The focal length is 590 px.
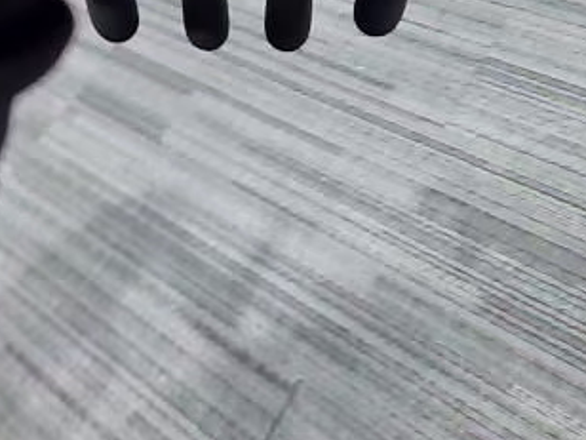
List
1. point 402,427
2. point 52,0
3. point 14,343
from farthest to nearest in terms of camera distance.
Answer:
point 14,343 → point 402,427 → point 52,0

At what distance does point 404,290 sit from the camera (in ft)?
1.82

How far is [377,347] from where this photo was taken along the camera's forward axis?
545mm

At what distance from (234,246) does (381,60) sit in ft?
0.87

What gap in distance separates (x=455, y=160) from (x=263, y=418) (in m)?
0.30

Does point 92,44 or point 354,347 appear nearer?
point 354,347

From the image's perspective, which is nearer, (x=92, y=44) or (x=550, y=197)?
(x=550, y=197)

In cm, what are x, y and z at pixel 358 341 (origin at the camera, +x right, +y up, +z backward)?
(5.9, -10.8, -55.1)

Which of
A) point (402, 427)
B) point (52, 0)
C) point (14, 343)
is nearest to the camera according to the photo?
point (52, 0)

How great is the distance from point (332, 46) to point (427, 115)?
0.483ft

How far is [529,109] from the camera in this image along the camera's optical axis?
590mm

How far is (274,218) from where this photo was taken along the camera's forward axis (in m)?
0.62

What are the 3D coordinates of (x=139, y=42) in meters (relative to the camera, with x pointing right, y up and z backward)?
(-0.202, 0.233, -0.760)

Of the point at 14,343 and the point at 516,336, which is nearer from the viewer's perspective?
the point at 516,336

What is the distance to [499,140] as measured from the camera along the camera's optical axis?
23.07 inches

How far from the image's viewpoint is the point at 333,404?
53.8 centimetres

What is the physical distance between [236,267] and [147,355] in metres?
0.12

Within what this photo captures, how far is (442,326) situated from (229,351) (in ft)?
0.65

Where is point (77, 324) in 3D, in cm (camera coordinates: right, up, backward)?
(-22.7, -10.9, -63.5)

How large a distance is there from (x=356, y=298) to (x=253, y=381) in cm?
12.2

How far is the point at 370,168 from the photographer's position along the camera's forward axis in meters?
0.61

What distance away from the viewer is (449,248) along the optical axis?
1.834 ft

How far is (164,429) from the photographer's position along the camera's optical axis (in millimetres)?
570
